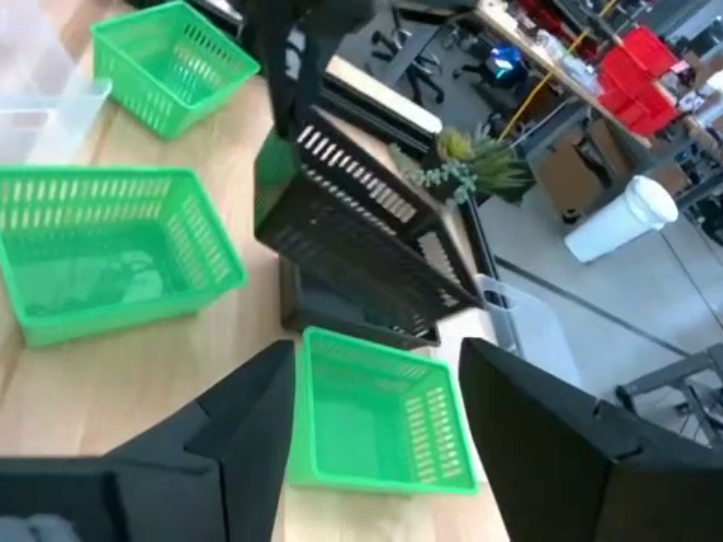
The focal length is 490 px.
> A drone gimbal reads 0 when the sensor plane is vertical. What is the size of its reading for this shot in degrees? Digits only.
36
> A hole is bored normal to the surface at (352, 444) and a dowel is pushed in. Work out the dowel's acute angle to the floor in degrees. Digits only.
89
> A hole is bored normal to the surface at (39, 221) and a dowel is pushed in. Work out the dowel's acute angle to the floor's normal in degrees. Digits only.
77
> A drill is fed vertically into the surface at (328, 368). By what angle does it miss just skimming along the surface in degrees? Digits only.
11
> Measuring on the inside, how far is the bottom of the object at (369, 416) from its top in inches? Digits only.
2.1
